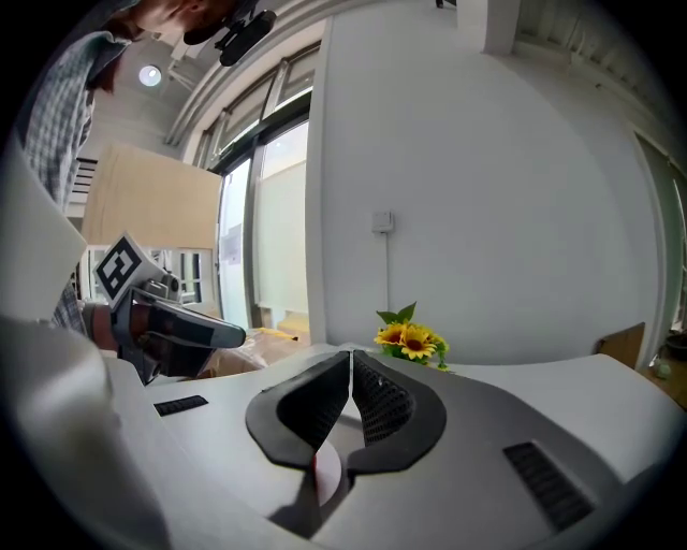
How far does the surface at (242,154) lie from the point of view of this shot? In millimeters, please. Somewhere near 1472 mm.
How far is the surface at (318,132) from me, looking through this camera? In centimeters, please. Depth: 70.7 cm.
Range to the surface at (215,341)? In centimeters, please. Close to 13.2 cm.
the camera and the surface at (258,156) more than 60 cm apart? Yes.
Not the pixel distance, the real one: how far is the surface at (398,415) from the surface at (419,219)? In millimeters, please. roughly 617 mm
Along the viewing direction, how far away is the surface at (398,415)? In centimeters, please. Estimated at 6.3 cm.
